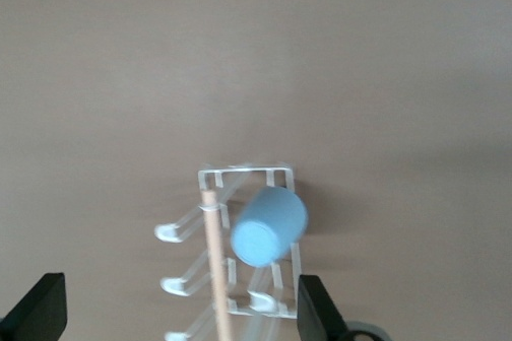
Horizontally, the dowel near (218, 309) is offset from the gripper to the right.
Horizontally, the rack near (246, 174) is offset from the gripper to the right.
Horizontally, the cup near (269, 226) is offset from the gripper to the right.
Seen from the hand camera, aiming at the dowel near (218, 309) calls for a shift down.
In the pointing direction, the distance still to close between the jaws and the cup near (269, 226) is 0.25 m.
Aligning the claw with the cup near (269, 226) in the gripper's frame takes 0.08 m right and 0.04 m down.
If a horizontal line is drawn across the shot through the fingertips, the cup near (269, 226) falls above it.
